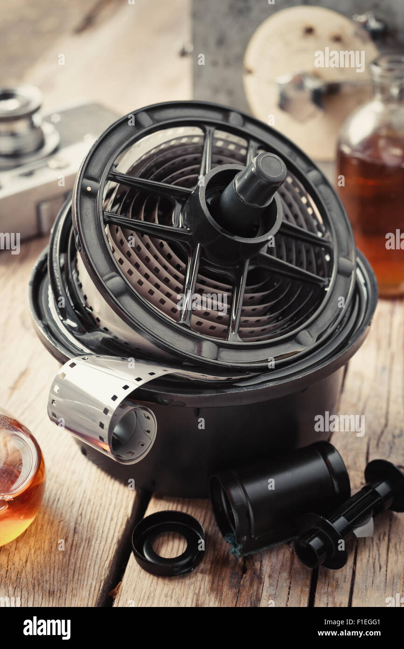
| object width the black plastic ring at pixel <161, 527> (m) | 0.025 |
| object width the white round object (m) | 0.077 |
| viewer distance to the white round object (m) | 0.549 |
| the black plastic ring at pixel <161, 527> → the white round object at pixel <299, 57> length (m) | 0.281 |
